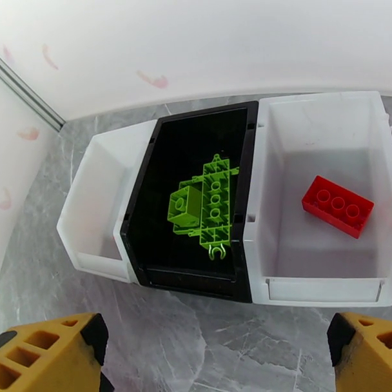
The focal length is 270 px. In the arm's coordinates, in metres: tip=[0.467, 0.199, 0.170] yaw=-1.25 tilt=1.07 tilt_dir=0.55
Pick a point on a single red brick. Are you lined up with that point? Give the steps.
Single red brick: pixel (338, 206)
Where the gripper would land if lowered vertically: (283, 337)
Error right in the picture ≈ 0.067 m
Error up in the picture ≈ 0.109 m
Picture right, in the arm's axes = (cos(yaw), sin(yaw)) = (cos(-1.25), sin(-1.25)) = (0.315, -0.949)
Picture up, in the arm's axes = (-sin(yaw), cos(yaw)) = (0.949, 0.315)
Move = error right · picture right + error up · picture up = 0.067 · (0.315, -0.949) + 0.109 · (0.949, 0.315) = (0.125, -0.029) m
New position = tip + move = (0.467, 0.199) + (0.125, -0.029) = (0.592, 0.170) m
Distance to move = √(0.125² + (-0.029)²) = 0.128 m
Lined up (within 0.02 m)? 0.128 ≥ 0.02, so no
